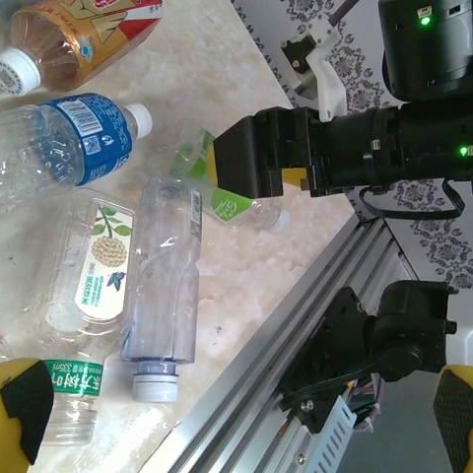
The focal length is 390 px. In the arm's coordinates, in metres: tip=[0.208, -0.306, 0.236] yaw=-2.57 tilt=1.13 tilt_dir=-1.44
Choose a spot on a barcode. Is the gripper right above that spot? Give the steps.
Barcode: pixel (83, 117)
Spot straight below the gripper: (2, 419)
Gap right in the picture ≈ -0.017 m (as if seen from straight overhead; perspective puts the point's pixel right of the landing spot)
Gap up in the picture ≈ 0.193 m
Picture right, in the arm's axes = (cos(yaw), sin(yaw)) = (cos(-2.57), sin(-2.57)) = (-0.841, -0.541)
Picture up, in the arm's axes = (-sin(yaw), cos(yaw)) = (0.541, -0.841)
Move = gap right × picture right + gap up × picture up = -0.017 × (-0.841, -0.541) + 0.193 × (0.541, -0.841) = (0.119, -0.153) m
New position = tip + move = (0.208, -0.306) + (0.119, -0.153) = (0.327, -0.459) m
Length of the move = √(0.119² + (-0.153)²) = 0.194 m
Lined up (within 0.02 m)? 0.194 ≥ 0.02, so no
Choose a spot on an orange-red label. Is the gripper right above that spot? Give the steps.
Orange-red label: pixel (102, 30)
Spot straight below the gripper: (2, 419)
Gap right in the picture ≈ -0.022 m (as if seen from straight overhead; perspective puts the point's pixel right of the landing spot)
Gap up in the picture ≈ 0.288 m
Picture right, in the arm's axes = (cos(yaw), sin(yaw)) = (cos(-2.57), sin(-2.57)) = (-0.841, -0.541)
Picture up, in the arm's axes = (-sin(yaw), cos(yaw)) = (0.541, -0.841)
Move = gap right × picture right + gap up × picture up = -0.022 × (-0.841, -0.541) + 0.288 × (0.541, -0.841) = (0.174, -0.230) m
New position = tip + move = (0.208, -0.306) + (0.174, -0.230) = (0.382, -0.536) m
Length of the move = √(0.174² + (-0.230)²) = 0.288 m
Lined up (within 0.02 m)? 0.288 ≥ 0.02, so no
